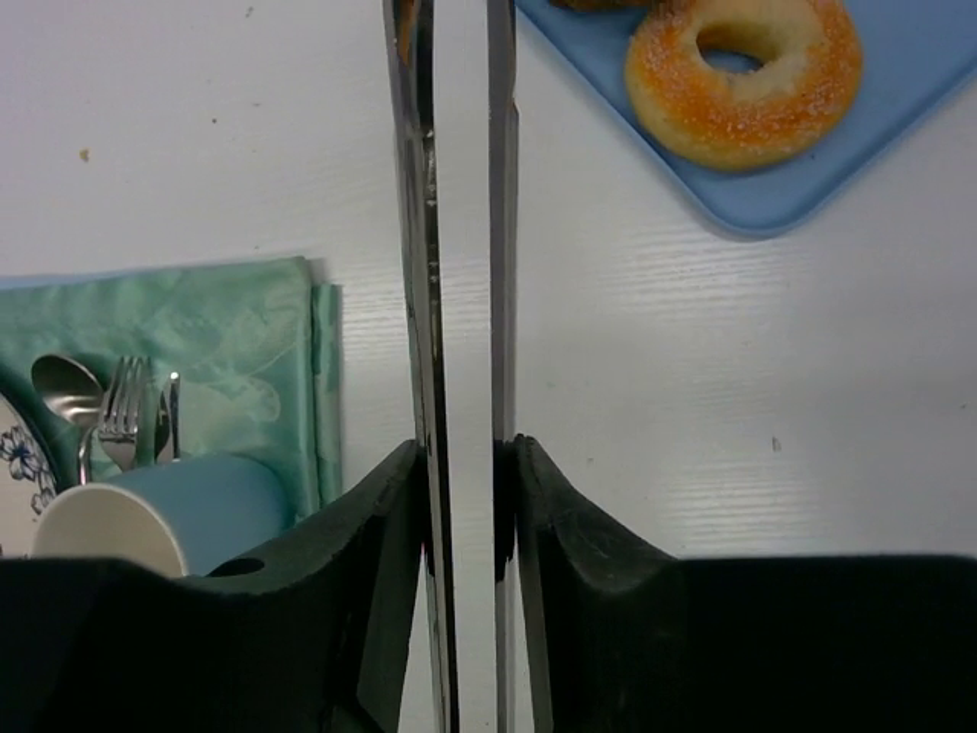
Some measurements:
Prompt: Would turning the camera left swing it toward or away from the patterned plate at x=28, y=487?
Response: Toward

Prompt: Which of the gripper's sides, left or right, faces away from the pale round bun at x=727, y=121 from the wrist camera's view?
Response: Left

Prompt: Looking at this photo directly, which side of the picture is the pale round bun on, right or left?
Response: Right

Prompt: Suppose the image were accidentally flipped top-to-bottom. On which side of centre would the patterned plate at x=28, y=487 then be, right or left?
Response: Left

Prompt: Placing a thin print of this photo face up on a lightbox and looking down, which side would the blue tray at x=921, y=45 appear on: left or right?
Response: Right

